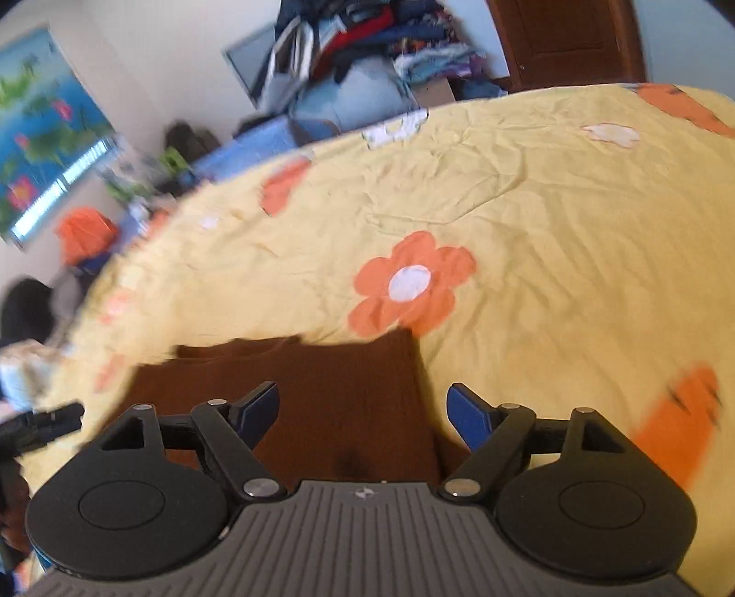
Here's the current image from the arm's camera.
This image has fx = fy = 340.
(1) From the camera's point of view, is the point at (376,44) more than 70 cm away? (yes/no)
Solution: yes
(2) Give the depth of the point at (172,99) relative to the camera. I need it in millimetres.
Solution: approx. 2138 mm
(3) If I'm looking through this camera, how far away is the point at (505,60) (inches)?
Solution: approx. 62.5 in
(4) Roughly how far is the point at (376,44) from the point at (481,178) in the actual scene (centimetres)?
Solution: approx. 165.9 cm
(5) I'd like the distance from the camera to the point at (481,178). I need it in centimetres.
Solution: approx. 29.0 cm
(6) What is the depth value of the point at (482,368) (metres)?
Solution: approx. 0.183 m
